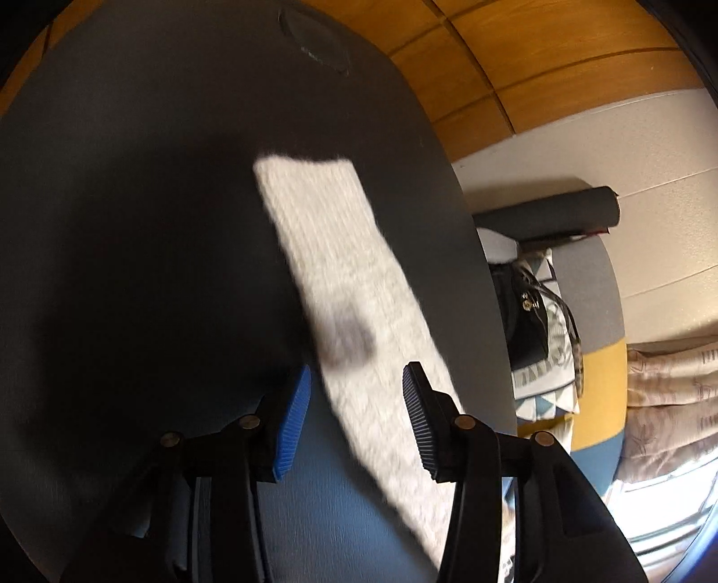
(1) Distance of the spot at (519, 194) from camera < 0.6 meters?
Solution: no
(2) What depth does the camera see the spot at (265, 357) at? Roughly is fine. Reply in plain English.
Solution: Close to 0.12 meters.
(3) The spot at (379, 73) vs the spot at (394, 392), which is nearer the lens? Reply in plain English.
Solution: The spot at (394, 392) sits closer.
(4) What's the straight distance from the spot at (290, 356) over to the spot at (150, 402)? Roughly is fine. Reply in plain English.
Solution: Around 0.07 meters, point to point.
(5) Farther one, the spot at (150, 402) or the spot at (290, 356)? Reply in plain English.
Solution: Looks like the spot at (290, 356).
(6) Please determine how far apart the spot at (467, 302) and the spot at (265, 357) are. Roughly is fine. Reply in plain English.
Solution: They're about 0.24 meters apart.
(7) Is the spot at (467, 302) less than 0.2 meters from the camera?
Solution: no
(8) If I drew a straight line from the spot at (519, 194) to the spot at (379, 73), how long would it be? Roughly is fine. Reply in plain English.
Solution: About 0.91 meters.
